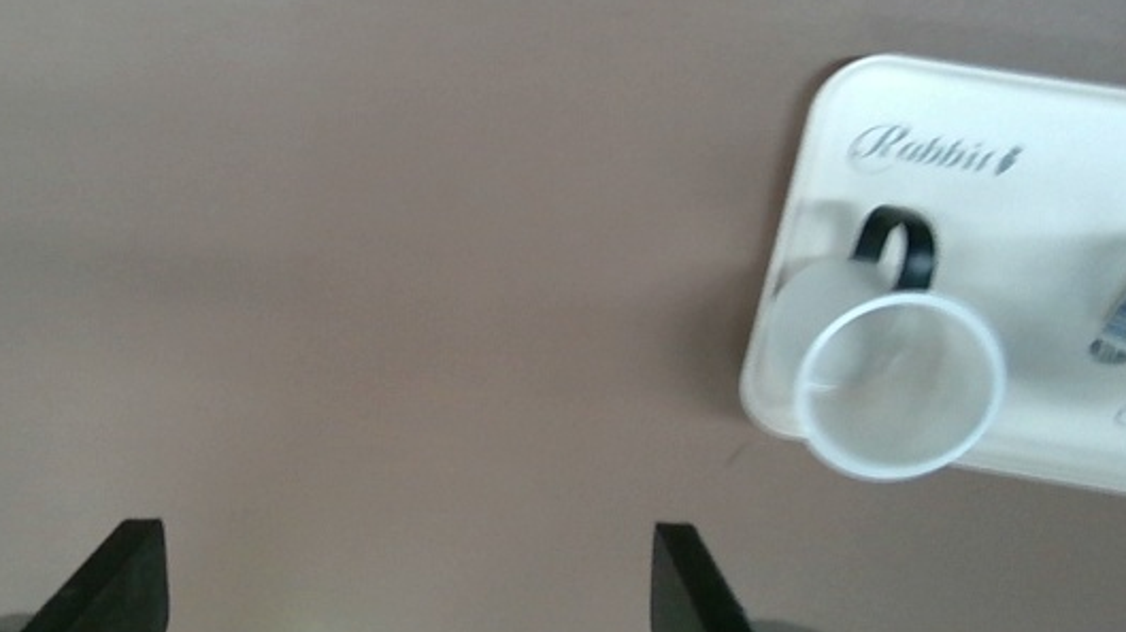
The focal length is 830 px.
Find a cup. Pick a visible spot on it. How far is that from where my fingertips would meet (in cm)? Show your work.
Where the fingertips would meet: pixel (408, 567), depth ≈ 16.4 cm
Cup: pixel (890, 369), depth ≈ 47.1 cm
Ahead = object depth - fingertip depth = 47.1 - 16.4 = 30.7 cm
Right of the fingertips ≈ 25.8 cm
Down from the fingertips ≈ 0.3 cm
Straight-line distance = √(ahead² + right² + down²) = √(30.7² + 25.8² + 0.3²) = 40.1 cm
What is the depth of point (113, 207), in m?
0.501
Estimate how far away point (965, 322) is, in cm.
38.6
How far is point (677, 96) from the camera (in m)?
0.451
